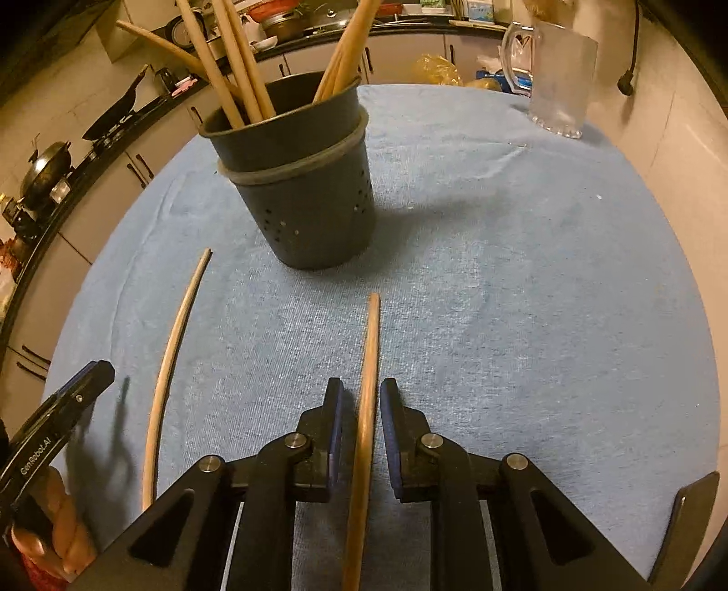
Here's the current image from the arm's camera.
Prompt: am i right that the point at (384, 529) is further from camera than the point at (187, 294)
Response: Nope.

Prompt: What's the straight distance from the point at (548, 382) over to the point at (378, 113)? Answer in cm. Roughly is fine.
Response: 33 cm.

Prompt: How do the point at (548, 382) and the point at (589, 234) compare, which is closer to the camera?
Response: The point at (548, 382).

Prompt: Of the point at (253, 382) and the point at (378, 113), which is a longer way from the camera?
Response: The point at (378, 113).

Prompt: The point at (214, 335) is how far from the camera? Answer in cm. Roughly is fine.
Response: 16 cm.

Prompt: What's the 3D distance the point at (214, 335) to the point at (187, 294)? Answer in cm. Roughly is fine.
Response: 5 cm.

